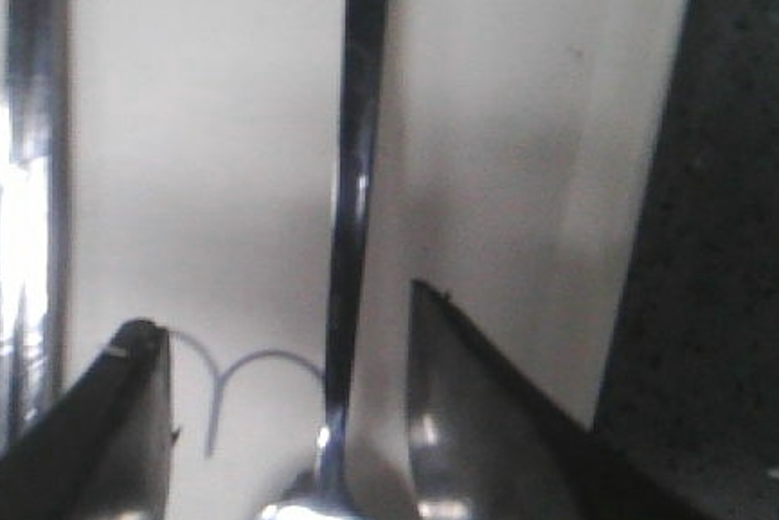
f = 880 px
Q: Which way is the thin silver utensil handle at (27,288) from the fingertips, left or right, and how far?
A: 2.1 inches to the left
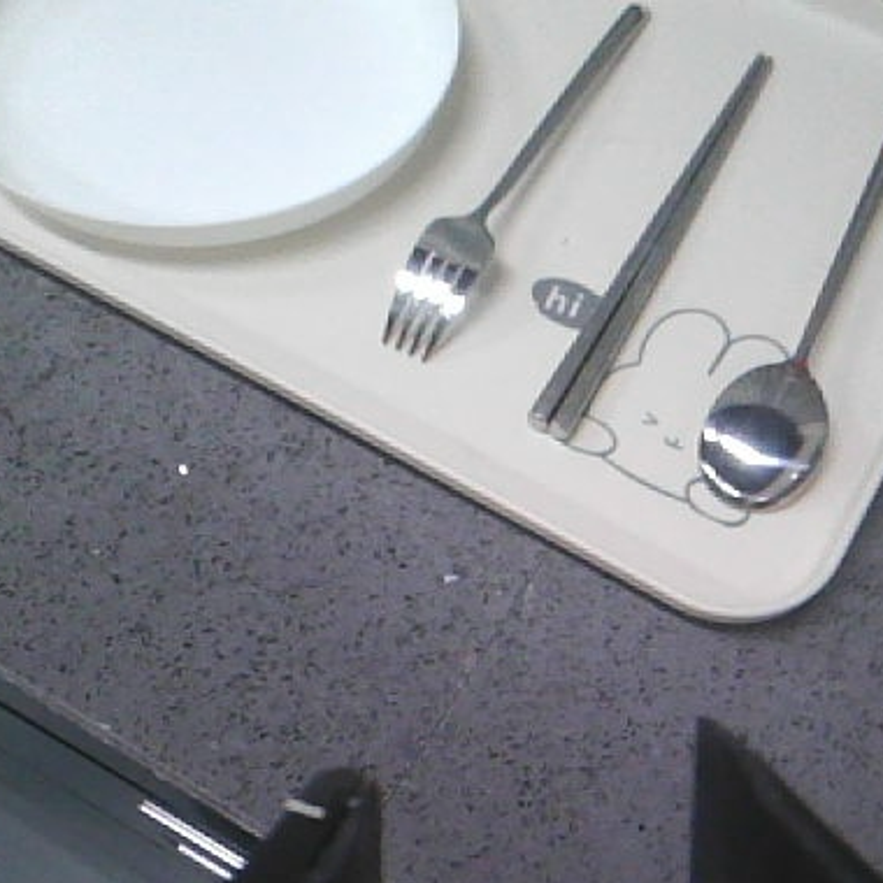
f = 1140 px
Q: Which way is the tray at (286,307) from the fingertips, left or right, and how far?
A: 3.2 inches to the left
